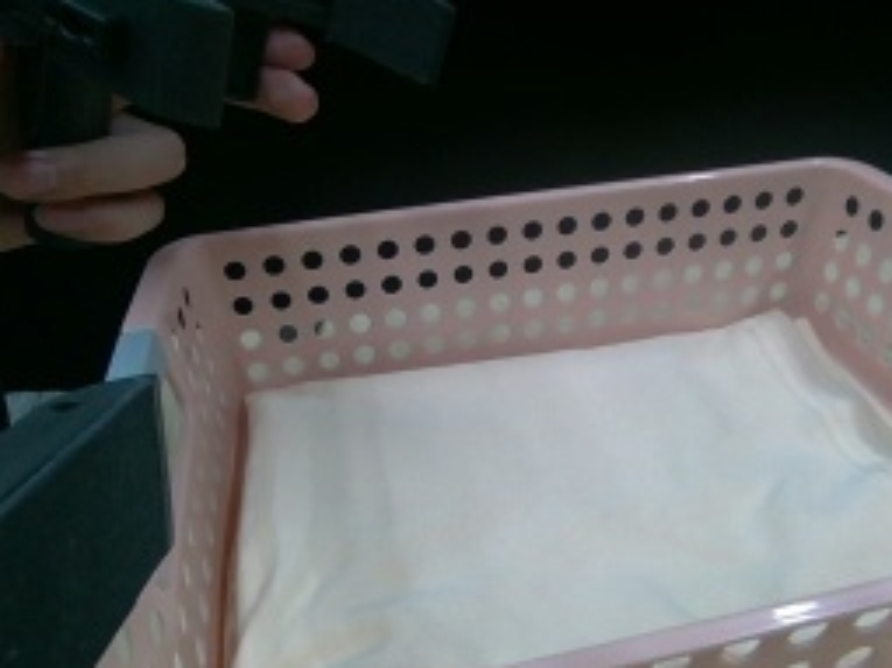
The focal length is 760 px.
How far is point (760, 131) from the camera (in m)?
1.084
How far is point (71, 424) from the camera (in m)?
0.067
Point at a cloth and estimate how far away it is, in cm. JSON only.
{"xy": [508, 508], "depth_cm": 28.0}
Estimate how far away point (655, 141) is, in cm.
105.8
